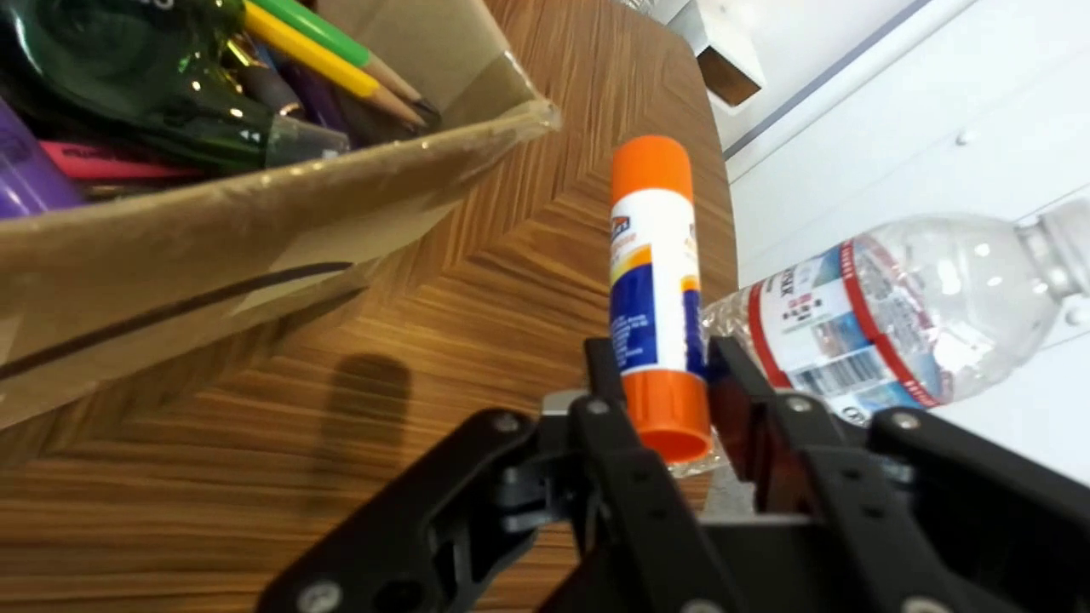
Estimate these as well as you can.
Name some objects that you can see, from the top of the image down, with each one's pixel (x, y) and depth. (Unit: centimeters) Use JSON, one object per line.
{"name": "yellow pencil", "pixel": [263, 25], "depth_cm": 15.8}
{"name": "green pencil", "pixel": [375, 65], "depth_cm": 17.4}
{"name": "green glass bottle", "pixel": [146, 74], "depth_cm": 13.8}
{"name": "purple marker", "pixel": [316, 94], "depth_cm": 17.0}
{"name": "pink pen", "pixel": [78, 162], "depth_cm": 13.8}
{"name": "purple marker", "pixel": [31, 184], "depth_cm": 10.8}
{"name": "cardboard box", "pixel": [90, 295], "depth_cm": 10.3}
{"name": "clear plastic bottle", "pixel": [923, 312], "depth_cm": 18.8}

